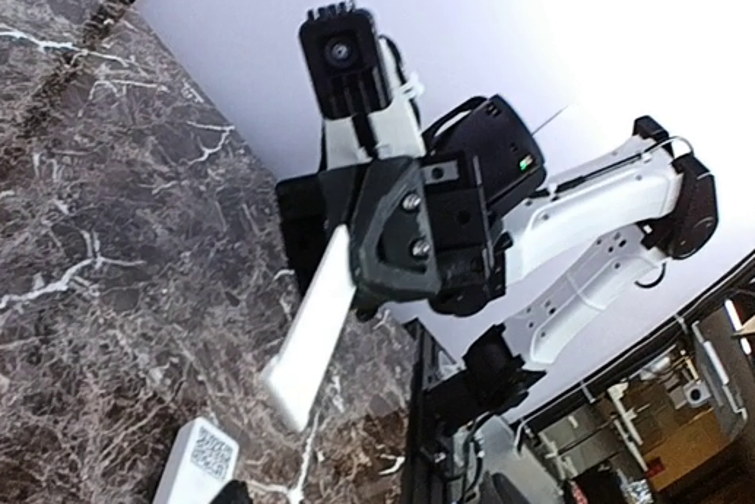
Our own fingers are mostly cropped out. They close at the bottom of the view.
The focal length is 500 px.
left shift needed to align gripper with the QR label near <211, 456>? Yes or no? Yes.
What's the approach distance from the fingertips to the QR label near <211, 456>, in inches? Roughly 5.0 in ahead of the tips.
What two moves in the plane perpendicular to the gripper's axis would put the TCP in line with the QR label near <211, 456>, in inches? The gripper should go 3.5 in left and 5.5 in down.
